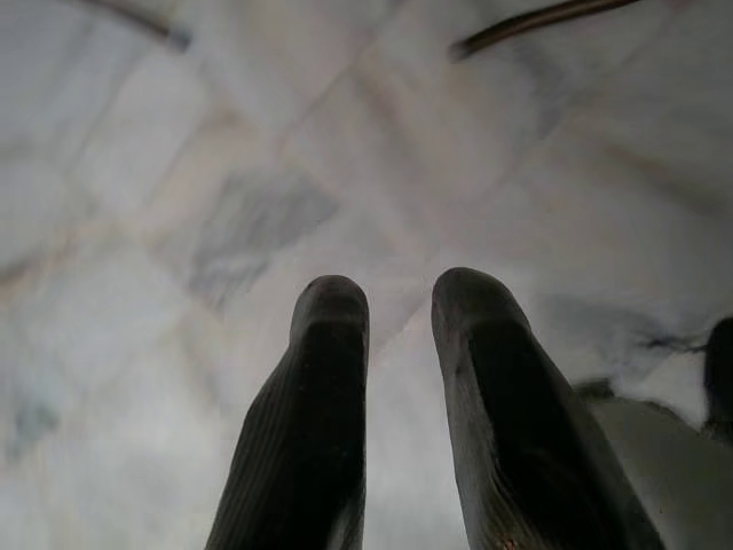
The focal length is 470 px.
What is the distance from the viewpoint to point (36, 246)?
0.789 metres

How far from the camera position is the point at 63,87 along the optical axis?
795mm

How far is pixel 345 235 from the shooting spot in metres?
0.664

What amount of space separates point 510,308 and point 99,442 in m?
0.848

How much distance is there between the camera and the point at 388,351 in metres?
0.651

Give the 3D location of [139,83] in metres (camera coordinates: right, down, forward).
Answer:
(-0.390, -0.323, 0.779)

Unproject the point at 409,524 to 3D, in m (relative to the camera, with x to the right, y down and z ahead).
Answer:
(0.051, 0.338, 0.633)

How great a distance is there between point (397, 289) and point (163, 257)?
0.378 metres

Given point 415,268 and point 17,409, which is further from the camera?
point 17,409

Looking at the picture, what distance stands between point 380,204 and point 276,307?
211 mm

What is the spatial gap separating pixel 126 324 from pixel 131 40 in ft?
1.569

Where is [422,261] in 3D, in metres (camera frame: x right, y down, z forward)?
(0.070, -0.019, 0.647)

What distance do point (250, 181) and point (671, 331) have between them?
61.9 cm

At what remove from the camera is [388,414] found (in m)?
0.647

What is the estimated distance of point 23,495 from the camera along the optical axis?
76.6 cm

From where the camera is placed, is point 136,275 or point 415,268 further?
point 136,275

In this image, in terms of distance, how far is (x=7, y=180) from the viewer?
80.2 cm

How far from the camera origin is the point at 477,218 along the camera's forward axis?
63.9 cm

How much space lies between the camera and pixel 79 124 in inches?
31.06

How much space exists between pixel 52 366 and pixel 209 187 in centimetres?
40.1
